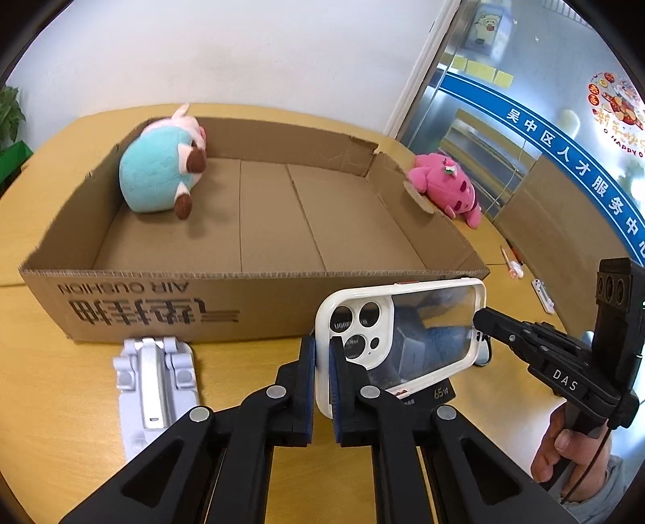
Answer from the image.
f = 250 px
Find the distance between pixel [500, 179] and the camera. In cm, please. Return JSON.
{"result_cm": 64.4}
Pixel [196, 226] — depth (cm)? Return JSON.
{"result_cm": 25.4}
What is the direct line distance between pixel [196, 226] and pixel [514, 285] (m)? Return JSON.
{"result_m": 0.637}
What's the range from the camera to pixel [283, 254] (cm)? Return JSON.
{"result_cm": 26.8}
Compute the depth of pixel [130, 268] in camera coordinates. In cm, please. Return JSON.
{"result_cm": 19.1}
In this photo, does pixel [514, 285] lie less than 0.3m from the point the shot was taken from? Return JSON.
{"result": false}
